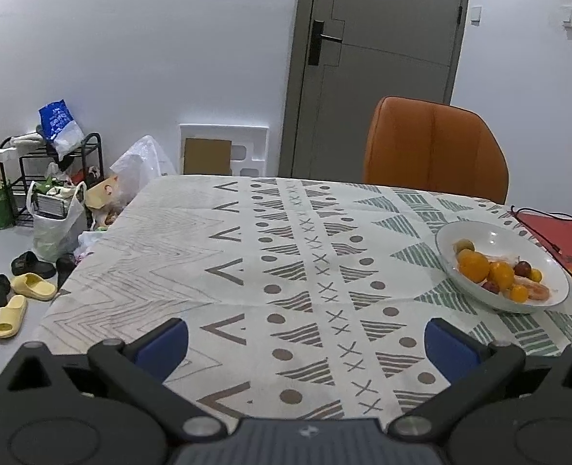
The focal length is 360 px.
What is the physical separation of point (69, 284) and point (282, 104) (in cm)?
159.4

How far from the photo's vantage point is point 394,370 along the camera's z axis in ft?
0.984

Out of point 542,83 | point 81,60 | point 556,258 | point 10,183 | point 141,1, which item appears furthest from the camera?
point 10,183

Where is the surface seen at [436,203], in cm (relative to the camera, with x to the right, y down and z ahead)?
(28.9, -5.6, 65.3)

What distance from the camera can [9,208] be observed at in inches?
66.60

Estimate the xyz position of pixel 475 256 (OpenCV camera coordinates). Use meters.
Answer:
(0.240, 0.031, 0.413)

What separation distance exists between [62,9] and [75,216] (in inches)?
44.85

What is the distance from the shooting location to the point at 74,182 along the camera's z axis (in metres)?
1.670

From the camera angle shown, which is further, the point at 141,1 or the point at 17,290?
the point at 141,1

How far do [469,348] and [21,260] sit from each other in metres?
1.897

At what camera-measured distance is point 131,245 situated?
0.433 meters

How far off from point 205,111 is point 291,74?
476 millimetres

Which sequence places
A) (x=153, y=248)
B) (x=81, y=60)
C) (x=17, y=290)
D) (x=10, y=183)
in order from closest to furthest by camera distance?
(x=153, y=248), (x=17, y=290), (x=81, y=60), (x=10, y=183)

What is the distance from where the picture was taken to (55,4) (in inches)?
53.36

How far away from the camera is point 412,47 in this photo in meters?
1.627

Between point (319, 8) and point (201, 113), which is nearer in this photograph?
point (319, 8)

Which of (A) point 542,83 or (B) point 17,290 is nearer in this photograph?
(A) point 542,83

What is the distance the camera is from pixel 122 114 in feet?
5.645

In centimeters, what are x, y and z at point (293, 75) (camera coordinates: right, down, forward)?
(3.1, -78.9, 169.3)

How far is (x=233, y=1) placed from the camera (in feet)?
4.888

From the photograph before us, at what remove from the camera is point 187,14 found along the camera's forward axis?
4.929 ft

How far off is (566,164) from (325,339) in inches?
45.90

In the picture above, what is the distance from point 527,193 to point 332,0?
4.185 ft
